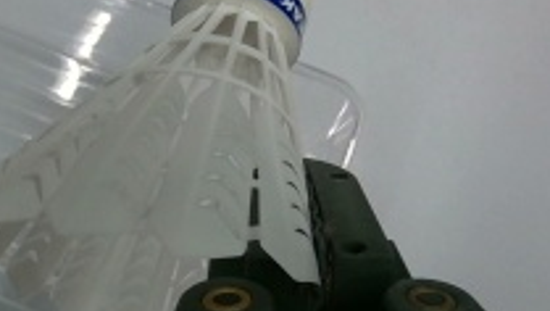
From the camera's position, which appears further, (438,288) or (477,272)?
(477,272)

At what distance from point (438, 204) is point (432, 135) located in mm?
31

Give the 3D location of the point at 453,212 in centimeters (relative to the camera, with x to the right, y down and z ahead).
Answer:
(7.7, 2.5, 25.0)

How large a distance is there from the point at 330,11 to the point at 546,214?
0.131 metres

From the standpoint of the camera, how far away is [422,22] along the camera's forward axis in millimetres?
271

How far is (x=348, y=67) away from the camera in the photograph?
0.260 meters

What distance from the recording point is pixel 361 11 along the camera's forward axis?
0.268m

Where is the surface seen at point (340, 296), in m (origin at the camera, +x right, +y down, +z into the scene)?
(0.009, 0.020, 0.081)

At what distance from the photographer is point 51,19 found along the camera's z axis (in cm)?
24.7

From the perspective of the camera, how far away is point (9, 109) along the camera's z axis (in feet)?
0.771

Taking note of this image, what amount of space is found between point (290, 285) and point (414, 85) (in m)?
0.194

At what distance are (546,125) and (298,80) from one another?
11.4cm

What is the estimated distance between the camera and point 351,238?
0.090 metres

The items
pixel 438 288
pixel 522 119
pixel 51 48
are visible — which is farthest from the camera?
pixel 522 119

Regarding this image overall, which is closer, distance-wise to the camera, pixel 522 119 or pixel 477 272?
pixel 477 272

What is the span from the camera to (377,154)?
25.2 cm

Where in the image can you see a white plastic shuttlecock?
(172, 151)

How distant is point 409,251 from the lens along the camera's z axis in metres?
0.243
